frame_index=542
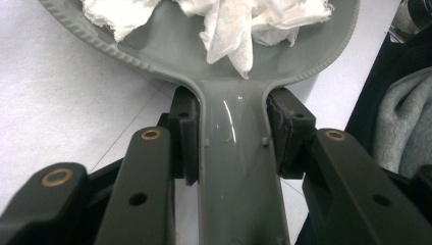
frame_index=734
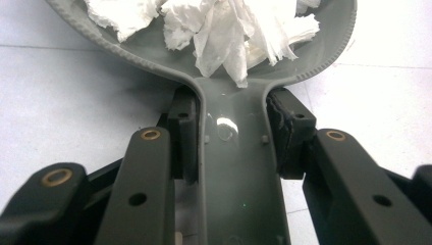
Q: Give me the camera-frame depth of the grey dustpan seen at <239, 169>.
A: The camera is 0.081 m from the grey dustpan seen at <239, 169>.
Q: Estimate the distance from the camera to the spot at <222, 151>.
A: About 0.084 m.
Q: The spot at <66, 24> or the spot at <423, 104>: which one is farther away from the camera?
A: I think the spot at <423, 104>.
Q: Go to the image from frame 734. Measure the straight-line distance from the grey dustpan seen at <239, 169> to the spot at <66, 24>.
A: That's roughly 0.109 m.
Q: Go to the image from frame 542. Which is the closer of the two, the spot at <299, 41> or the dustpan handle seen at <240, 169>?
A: The dustpan handle seen at <240, 169> is closer.
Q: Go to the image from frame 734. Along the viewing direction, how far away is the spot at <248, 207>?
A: Roughly 0.073 m.
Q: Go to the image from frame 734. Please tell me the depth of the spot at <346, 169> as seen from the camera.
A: About 0.060 m from the camera.
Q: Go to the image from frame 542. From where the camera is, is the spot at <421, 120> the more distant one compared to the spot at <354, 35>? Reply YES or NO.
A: YES
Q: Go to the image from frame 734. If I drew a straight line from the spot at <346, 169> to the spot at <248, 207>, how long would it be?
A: They're about 0.032 m apart.
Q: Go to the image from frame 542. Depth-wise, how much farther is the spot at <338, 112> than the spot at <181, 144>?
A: It's 0.064 m farther away.
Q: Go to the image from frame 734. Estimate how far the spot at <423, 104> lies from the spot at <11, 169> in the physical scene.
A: 0.260 m
